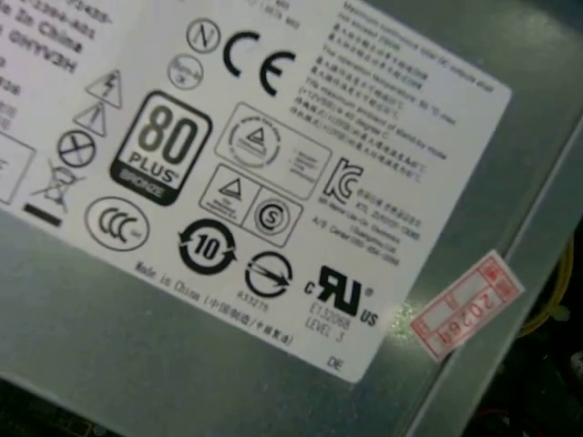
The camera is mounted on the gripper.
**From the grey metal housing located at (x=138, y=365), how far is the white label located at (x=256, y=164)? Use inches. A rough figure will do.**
About 1 inch, straight-line.

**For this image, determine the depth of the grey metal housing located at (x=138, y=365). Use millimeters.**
44 millimeters from the camera.

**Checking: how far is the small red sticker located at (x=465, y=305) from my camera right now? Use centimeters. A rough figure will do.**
Roughly 5 centimeters from the viewpoint.

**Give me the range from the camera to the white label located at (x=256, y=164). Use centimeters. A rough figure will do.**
Estimated at 4 centimeters.

